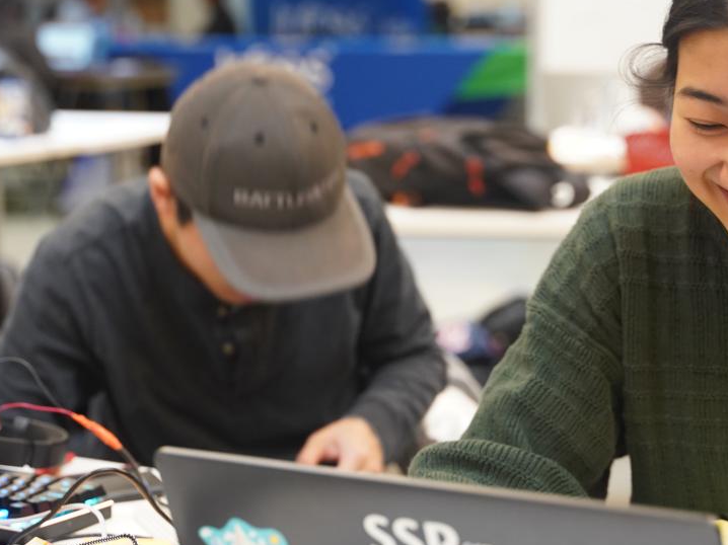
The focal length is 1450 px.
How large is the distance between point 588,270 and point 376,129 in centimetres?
232

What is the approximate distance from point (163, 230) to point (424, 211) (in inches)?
65.4

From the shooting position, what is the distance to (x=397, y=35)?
9.93m

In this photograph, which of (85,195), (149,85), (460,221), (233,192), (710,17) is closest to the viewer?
(710,17)

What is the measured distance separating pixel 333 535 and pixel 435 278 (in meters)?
2.77

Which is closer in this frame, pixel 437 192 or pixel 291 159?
pixel 291 159

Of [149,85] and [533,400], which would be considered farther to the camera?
[149,85]

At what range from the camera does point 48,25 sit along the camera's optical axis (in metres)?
10.1

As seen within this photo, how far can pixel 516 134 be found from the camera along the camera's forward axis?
368 cm

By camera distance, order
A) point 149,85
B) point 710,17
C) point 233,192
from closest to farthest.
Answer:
point 710,17
point 233,192
point 149,85

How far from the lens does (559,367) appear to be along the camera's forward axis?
1.43 m

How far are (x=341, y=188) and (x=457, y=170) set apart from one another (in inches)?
65.4

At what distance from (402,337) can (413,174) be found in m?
1.49

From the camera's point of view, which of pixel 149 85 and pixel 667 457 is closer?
pixel 667 457

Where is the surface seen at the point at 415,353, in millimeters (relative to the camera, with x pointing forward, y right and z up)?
(2111, 74, -117)

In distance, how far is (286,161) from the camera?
1.78m

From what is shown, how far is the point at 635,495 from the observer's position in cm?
154

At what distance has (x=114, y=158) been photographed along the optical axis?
5437 millimetres

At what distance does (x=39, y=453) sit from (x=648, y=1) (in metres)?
3.92

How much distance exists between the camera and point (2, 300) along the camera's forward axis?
140 inches

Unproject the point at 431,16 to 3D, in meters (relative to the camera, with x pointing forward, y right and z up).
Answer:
(12.32, 0.57, 2.16)

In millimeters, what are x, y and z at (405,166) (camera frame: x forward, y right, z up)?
(3560, 100, 259)

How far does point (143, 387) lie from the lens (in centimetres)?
195
